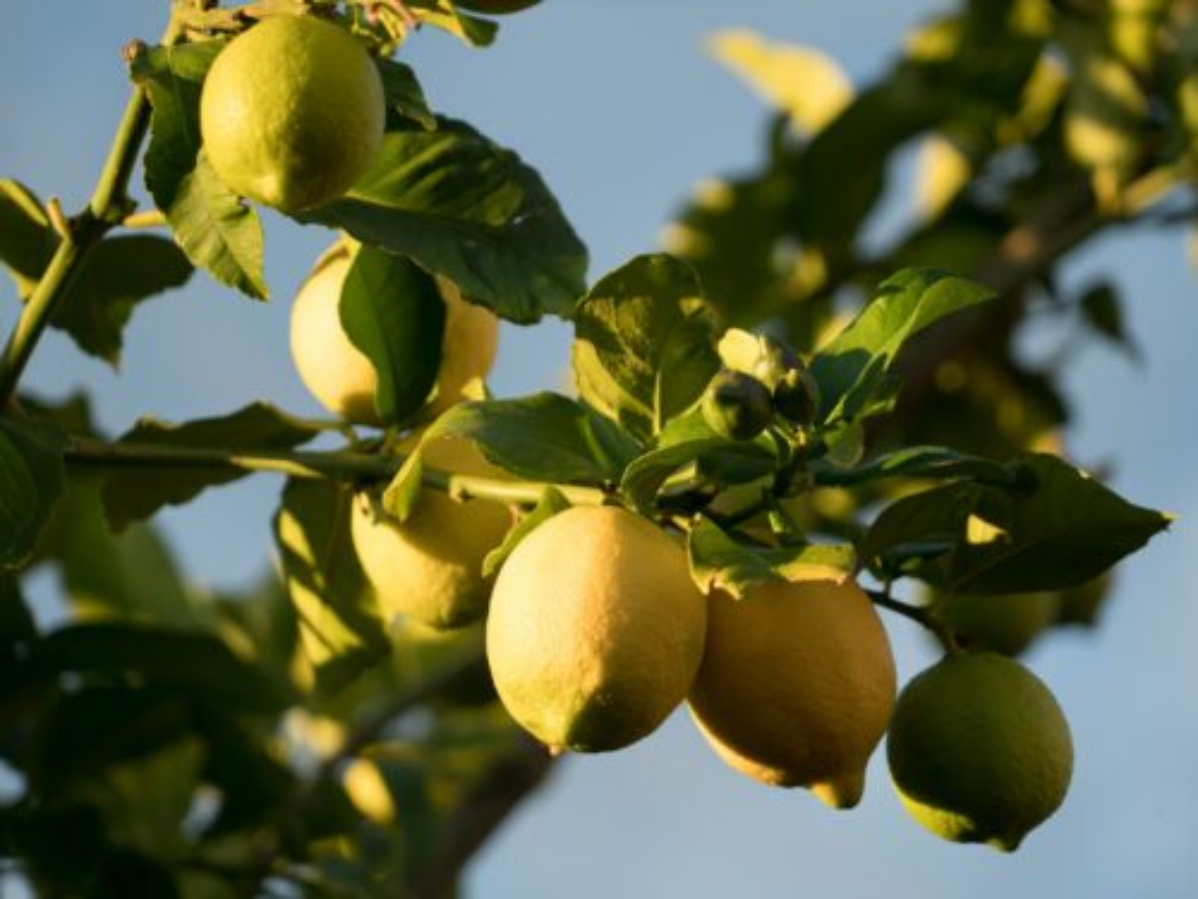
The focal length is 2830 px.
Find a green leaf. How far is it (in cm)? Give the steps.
Pixel: (1009, 533)
Edges: (861, 547), (1170, 519)
Span in pixels = √((1170 - 861)² + (547 - 519)²) = 310 px
True span ≈ 10.0 cm
Depth = focal length · true span / span in pixels = 2830 · 10.0 / 310 = 91.3 cm
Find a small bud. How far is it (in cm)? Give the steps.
Pixel: (736, 406)
Edges: (708, 384), (765, 425)
Span in pixels = √((765 - 708)² + (425 - 384)²) = 70 px
True span ≈ 2.1 cm
Depth = focal length · true span / span in pixels = 2830 · 2.1 / 70 = 84.9 cm
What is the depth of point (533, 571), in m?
0.841
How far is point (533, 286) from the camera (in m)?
0.957
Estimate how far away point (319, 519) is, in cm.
104.2
